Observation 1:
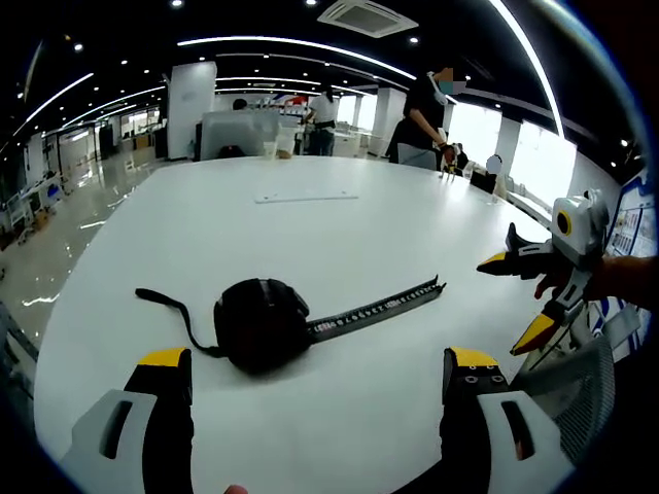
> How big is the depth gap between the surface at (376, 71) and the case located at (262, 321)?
387.8 centimetres.
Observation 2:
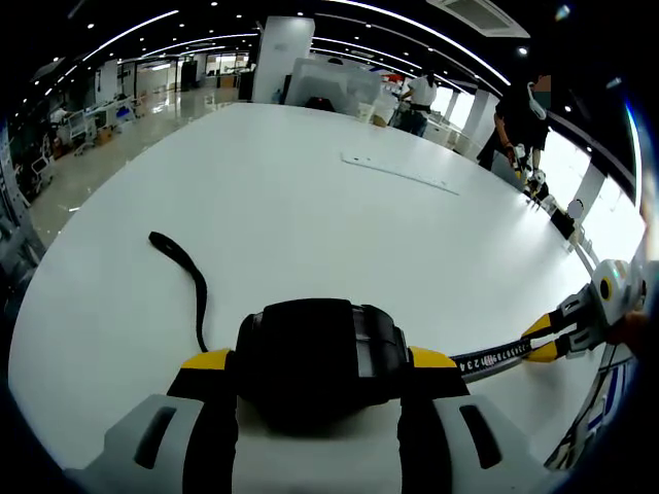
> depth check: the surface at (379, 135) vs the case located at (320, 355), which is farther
The surface at (379, 135).
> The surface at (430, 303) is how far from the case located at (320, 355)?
17.3 centimetres.
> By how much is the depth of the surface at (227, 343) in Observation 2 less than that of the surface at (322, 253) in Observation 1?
23.2 centimetres.
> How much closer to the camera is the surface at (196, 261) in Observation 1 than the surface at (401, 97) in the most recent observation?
189.5 centimetres.
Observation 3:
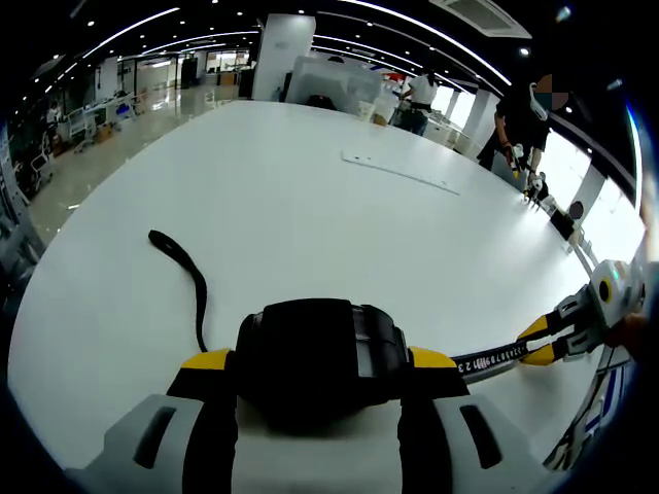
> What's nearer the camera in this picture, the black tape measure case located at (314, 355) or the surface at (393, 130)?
The black tape measure case located at (314, 355).
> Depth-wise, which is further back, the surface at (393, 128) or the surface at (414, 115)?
The surface at (414, 115).
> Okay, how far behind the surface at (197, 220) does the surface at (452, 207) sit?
16.6 centimetres.
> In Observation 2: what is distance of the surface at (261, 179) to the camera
30.1 centimetres.
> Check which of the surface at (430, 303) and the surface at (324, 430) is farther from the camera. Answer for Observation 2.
The surface at (430, 303).
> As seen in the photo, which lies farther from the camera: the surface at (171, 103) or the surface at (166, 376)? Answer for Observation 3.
The surface at (171, 103).
